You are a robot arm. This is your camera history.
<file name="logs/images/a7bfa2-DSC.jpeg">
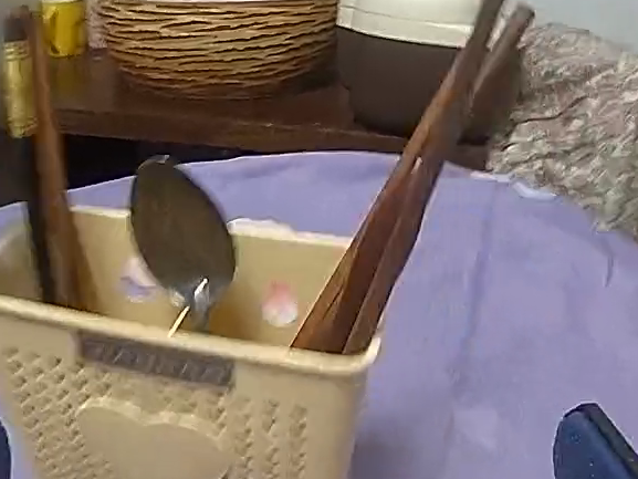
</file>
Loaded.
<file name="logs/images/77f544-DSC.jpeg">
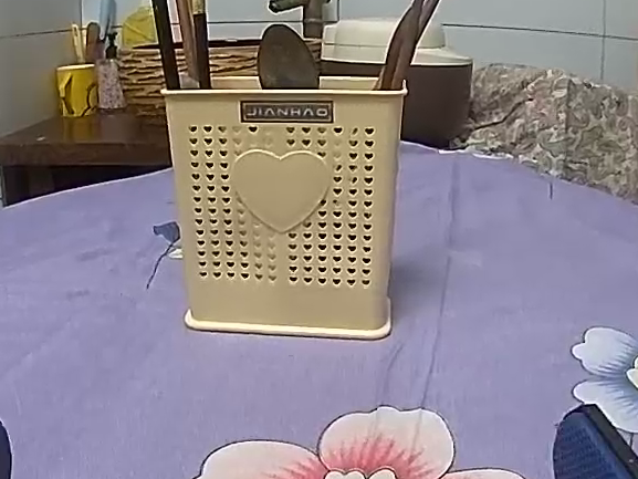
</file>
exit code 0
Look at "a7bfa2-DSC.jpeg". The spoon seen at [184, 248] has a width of 0.032 meters.
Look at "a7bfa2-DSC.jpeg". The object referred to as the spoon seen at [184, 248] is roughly 0.050 meters long.
